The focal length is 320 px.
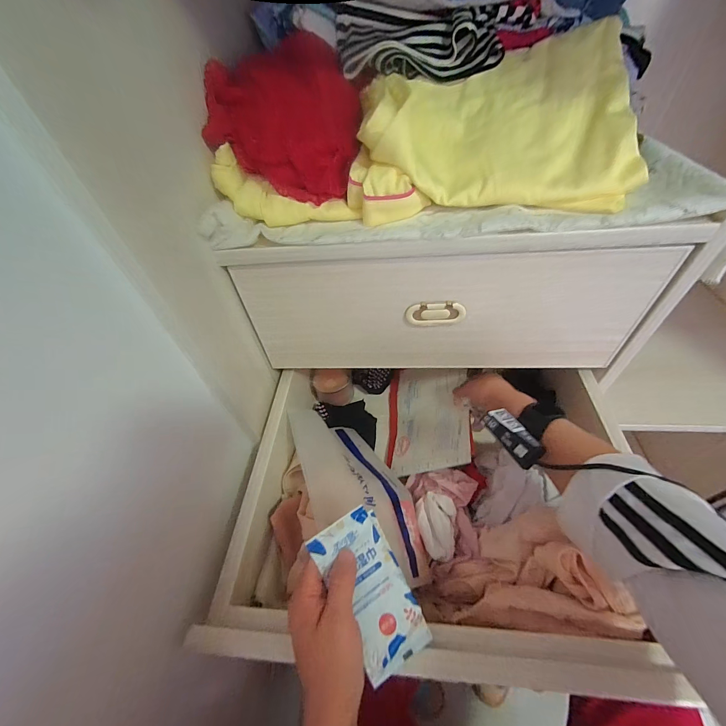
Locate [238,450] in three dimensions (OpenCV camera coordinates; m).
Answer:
(-0.168, 0.117, 0.430)

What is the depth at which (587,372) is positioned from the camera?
0.460 m

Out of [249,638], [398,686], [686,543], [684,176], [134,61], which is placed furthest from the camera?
[398,686]

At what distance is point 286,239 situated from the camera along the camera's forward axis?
0.335 m

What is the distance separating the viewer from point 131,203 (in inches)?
9.86

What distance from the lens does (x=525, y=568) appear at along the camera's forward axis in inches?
14.82

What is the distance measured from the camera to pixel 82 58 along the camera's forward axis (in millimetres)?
214

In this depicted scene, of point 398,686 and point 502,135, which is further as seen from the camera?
point 398,686

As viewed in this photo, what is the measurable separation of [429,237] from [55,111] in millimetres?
285

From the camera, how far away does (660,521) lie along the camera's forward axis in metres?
0.238

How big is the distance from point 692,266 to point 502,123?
9.71 inches

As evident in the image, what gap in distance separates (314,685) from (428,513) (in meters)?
0.240

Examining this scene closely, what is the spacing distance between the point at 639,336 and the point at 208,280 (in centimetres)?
52.3

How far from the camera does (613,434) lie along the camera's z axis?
15.77 inches

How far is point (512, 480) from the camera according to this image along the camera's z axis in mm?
440

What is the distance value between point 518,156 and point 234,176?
0.302 meters

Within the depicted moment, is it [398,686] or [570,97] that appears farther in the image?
[398,686]

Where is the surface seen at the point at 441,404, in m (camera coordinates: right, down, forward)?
(0.136, 0.072, 0.551)

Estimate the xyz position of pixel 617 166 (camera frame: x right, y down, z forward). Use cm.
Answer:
(24.5, -18.9, 30.7)

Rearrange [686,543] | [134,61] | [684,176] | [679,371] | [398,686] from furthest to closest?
[679,371] > [398,686] > [684,176] > [134,61] > [686,543]

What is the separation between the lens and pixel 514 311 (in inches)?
16.16

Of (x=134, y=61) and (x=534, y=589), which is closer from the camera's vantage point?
(x=134, y=61)

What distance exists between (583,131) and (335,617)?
0.499 metres
